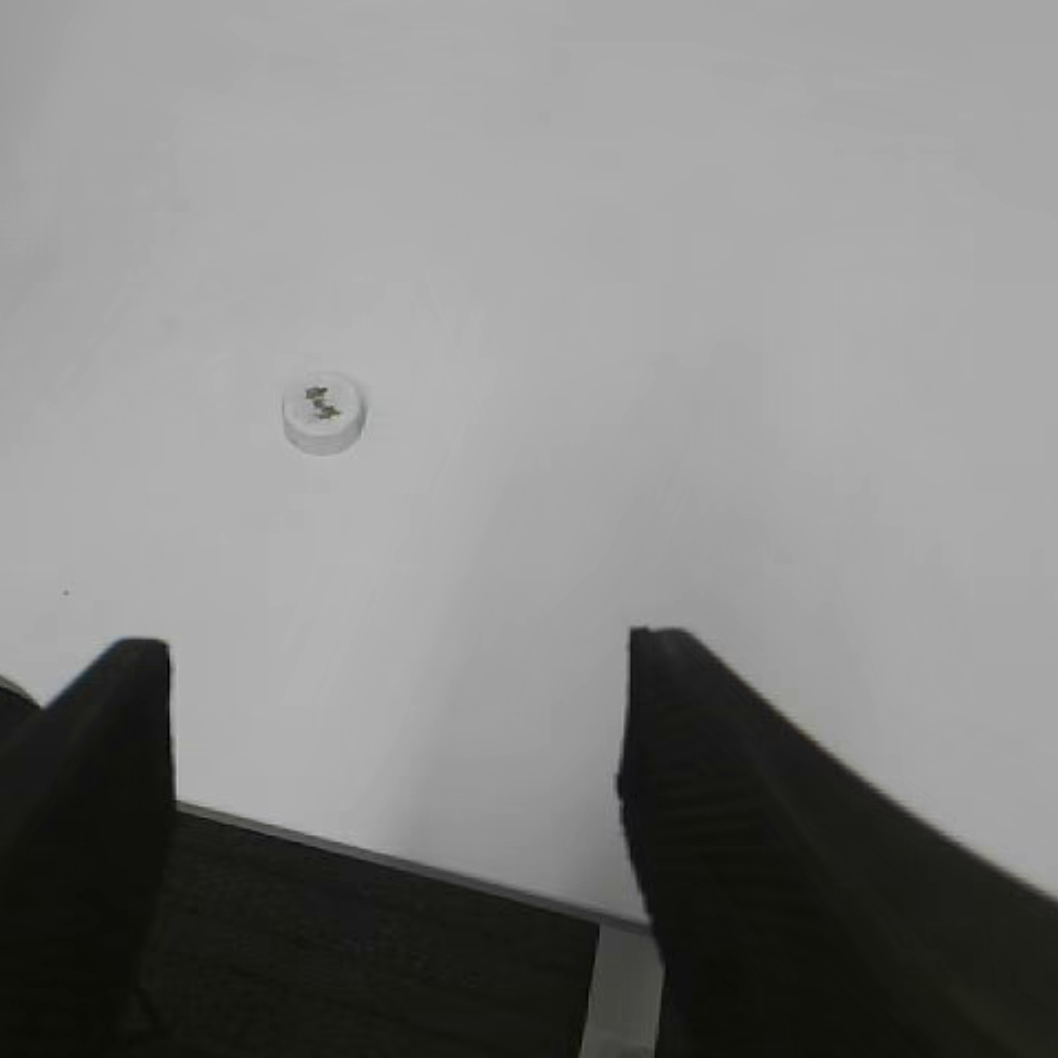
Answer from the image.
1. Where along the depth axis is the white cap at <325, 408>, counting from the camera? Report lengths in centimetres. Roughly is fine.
40
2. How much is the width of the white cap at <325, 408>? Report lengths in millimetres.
30
